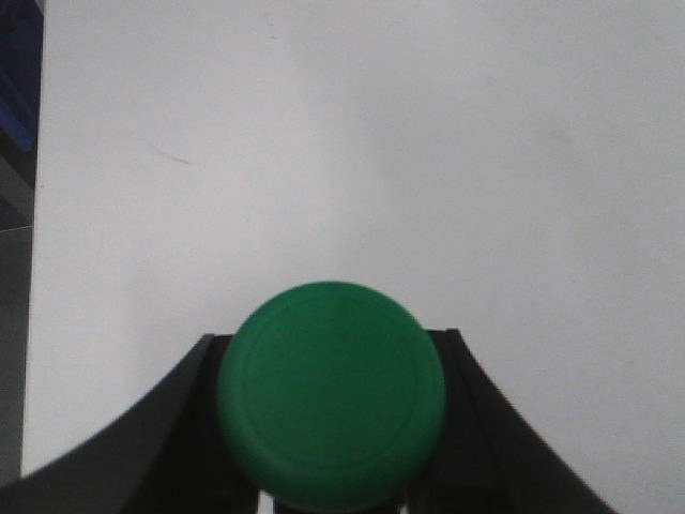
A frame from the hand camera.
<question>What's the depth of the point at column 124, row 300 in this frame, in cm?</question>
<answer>17cm</answer>
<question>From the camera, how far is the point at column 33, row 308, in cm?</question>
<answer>17cm</answer>
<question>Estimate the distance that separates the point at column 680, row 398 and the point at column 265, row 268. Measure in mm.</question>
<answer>137mm</answer>
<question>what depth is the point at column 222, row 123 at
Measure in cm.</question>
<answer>21cm</answer>
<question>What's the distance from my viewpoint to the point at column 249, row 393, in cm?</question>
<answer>8cm</answer>
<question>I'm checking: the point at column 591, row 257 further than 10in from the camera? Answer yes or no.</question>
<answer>No</answer>
